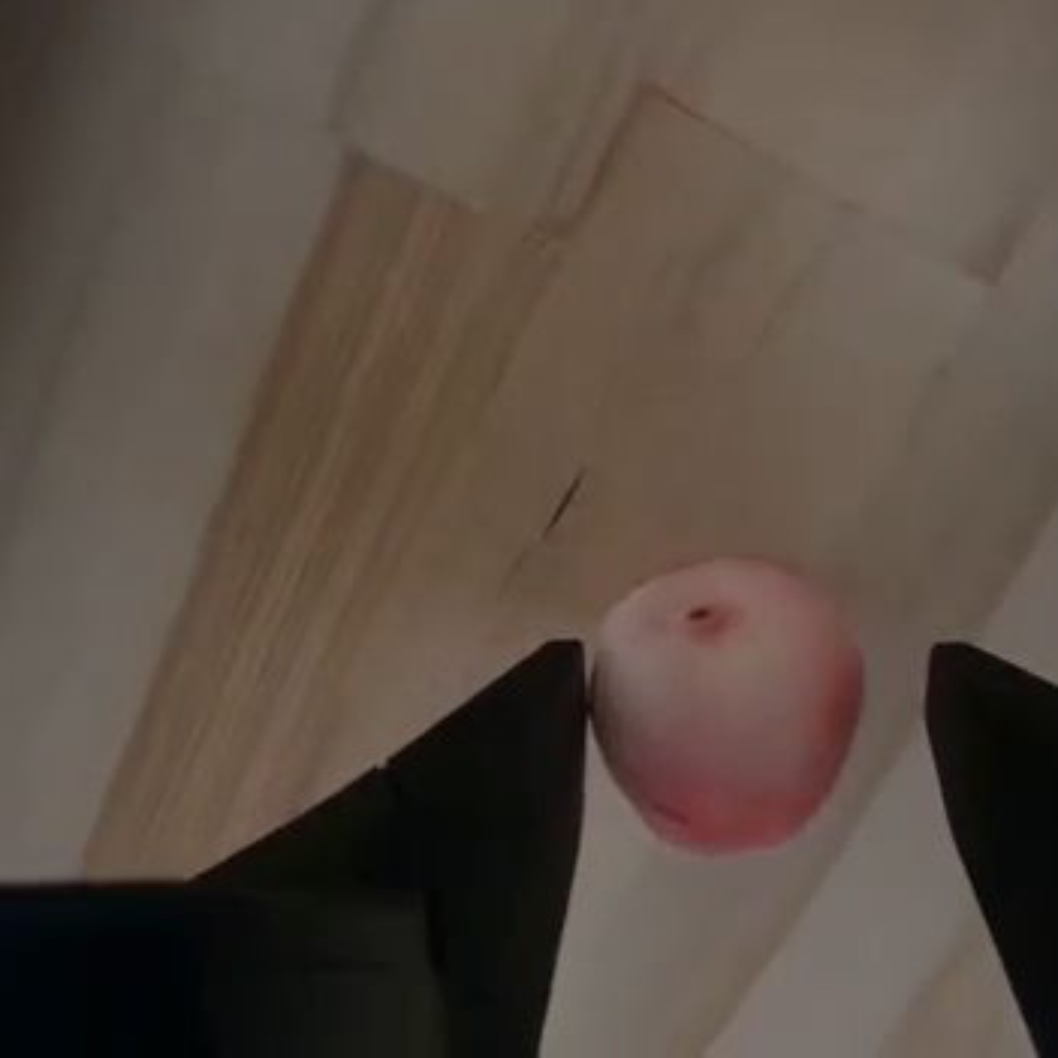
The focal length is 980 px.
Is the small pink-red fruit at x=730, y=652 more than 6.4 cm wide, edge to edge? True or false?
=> false
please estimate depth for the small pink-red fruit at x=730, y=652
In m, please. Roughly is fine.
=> 0.09
